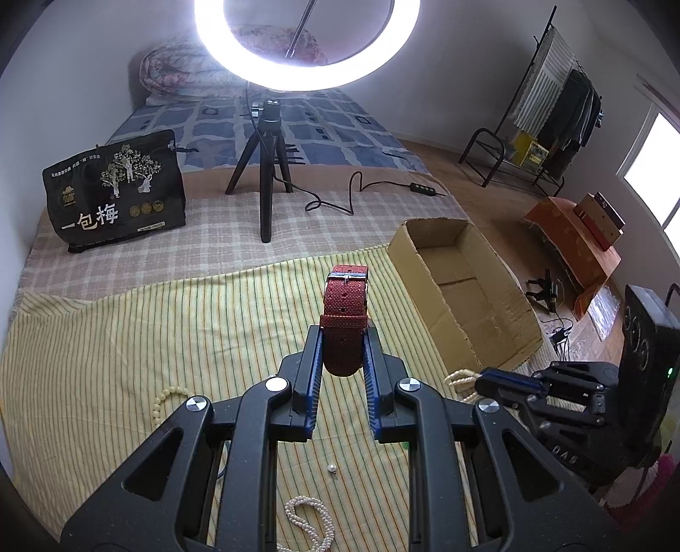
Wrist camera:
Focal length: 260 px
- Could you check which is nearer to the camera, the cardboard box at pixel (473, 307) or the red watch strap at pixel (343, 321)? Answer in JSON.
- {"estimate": "red watch strap"}
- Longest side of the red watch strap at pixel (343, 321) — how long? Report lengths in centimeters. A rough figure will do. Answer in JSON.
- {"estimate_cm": 6}
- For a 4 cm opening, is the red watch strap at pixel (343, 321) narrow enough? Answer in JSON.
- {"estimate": true}
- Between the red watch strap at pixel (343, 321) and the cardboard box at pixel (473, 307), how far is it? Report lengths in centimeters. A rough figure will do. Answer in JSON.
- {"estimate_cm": 35}
